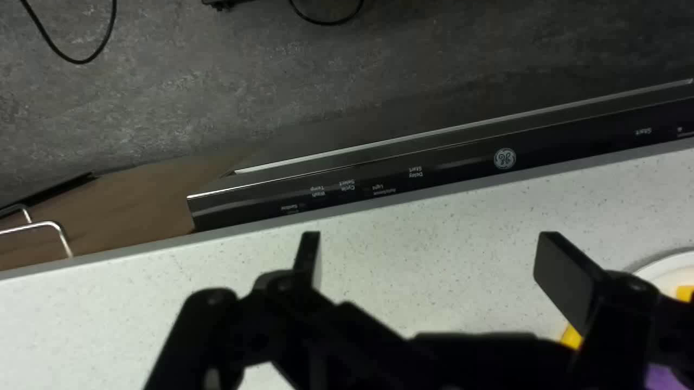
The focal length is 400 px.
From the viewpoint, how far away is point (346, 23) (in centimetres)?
108.5

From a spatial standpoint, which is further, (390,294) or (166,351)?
(390,294)

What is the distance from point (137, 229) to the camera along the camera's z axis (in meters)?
0.455

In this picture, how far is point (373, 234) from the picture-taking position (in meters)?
0.339

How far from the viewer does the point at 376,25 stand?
108.5 centimetres

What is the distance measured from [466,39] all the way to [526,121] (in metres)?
0.789

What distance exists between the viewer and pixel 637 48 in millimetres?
1103

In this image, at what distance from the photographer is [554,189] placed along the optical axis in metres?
0.324

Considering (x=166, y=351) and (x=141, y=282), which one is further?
(x=141, y=282)

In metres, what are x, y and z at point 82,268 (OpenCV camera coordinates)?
(-0.239, 0.066, 0.358)

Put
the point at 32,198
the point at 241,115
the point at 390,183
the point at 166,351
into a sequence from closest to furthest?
the point at 166,351
the point at 390,183
the point at 32,198
the point at 241,115

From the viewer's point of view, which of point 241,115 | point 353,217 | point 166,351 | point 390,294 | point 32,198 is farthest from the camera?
point 241,115

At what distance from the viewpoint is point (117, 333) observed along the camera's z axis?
37.9 cm

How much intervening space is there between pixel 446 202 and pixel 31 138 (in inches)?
53.57

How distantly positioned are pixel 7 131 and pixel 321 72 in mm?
956

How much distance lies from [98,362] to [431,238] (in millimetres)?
344

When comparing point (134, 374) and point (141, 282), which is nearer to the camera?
point (141, 282)

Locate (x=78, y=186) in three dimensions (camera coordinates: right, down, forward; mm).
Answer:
(-641, -24, 946)

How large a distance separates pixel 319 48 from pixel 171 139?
0.516 m

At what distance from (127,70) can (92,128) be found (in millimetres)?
211

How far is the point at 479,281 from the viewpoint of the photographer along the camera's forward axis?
35.2 cm

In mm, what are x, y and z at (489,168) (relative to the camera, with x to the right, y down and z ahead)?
(135, -26, 381)

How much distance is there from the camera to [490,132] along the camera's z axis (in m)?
0.387
